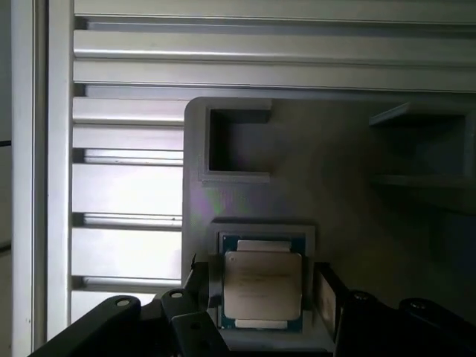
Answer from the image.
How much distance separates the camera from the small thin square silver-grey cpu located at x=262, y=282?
6.2 inches
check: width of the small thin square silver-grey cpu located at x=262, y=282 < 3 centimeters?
No
